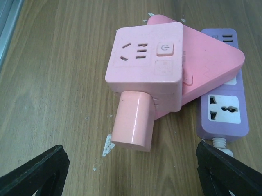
[request] Check the distance from my fingertips to the purple power strip located at (223, 108).
[reply] ~0.145m
[request] Check the distance from my fingertips to the pink triangular strip located at (215, 61).
[reply] ~0.144m
[request] Check the distance from my fingertips to the pink cube socket located at (143, 67).
[reply] ~0.063m
